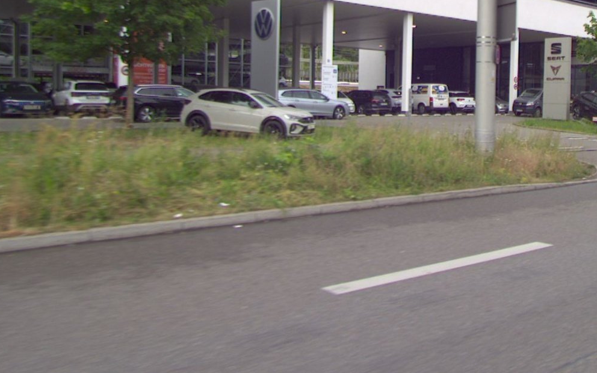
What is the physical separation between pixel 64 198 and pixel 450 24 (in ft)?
122

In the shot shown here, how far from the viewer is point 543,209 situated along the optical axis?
890 cm

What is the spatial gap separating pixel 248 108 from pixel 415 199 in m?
9.31

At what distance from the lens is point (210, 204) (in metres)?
8.77

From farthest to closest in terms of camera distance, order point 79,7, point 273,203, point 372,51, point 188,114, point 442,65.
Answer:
point 372,51, point 442,65, point 188,114, point 79,7, point 273,203

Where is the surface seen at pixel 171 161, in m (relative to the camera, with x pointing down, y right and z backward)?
(-0.37, -1.77, -8.99)

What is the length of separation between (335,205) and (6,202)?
13.7ft

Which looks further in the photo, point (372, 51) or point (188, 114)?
point (372, 51)

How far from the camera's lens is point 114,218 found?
26.0 feet

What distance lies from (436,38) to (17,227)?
4914 cm

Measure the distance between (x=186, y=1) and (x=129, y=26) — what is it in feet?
11.5

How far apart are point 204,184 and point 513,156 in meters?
7.35

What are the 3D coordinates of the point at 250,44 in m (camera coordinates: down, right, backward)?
(-5.09, -1.78, -22.54)

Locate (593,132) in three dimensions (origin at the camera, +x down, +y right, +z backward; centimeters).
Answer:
(-229, 1358, -2581)

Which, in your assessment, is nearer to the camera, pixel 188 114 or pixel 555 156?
pixel 555 156

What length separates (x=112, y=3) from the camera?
16.6 meters

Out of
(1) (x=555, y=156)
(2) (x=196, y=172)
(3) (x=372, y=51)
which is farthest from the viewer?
(3) (x=372, y=51)

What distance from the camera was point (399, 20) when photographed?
3974 cm

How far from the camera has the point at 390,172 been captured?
1073 centimetres

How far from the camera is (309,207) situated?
29.3 feet

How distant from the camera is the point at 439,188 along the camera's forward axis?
34.4 ft

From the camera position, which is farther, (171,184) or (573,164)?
(573,164)

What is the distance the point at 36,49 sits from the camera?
1800 centimetres
